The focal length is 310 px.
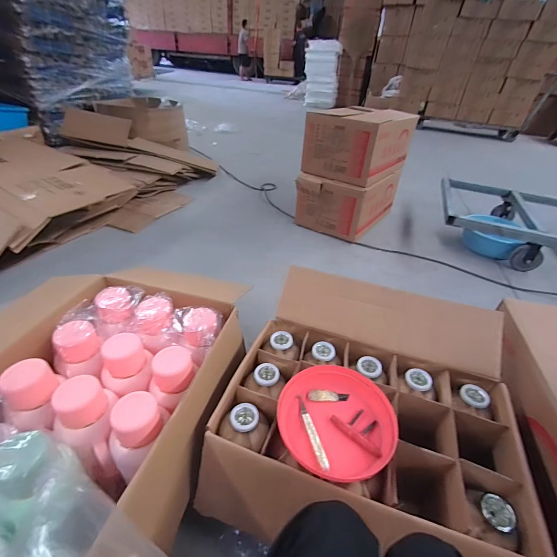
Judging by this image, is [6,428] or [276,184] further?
[276,184]

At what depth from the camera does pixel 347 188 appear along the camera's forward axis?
1.594 meters

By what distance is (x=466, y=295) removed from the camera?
4.871 ft

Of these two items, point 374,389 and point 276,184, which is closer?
point 374,389

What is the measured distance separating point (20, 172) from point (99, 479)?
1412 millimetres

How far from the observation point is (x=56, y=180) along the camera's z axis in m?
1.368

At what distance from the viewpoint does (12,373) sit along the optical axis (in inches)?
24.69

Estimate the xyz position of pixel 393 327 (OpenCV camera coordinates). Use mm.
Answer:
(329, 140, 875)

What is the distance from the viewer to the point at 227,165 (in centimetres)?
259.6

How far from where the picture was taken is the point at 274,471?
0.585 m

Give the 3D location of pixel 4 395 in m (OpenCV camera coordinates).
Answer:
(-0.547, 0.233, 0.610)

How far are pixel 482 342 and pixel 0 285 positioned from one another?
168.1cm

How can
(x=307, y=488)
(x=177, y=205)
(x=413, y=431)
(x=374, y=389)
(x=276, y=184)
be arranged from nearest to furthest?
(x=307, y=488) → (x=374, y=389) → (x=413, y=431) → (x=177, y=205) → (x=276, y=184)

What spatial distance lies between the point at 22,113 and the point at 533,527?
291.2 centimetres

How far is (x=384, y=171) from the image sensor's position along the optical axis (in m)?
1.681

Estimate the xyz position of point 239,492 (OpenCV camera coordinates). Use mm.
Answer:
(-76, 414, 589)

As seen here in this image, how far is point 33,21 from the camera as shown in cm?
193.8

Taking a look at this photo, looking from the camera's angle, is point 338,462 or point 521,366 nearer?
point 338,462

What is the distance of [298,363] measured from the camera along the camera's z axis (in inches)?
29.90

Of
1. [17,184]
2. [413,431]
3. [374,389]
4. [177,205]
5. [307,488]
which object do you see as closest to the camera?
[307,488]

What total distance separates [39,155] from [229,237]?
105.8 centimetres

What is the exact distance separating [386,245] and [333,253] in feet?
0.964

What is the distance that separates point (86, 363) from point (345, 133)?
4.862 ft
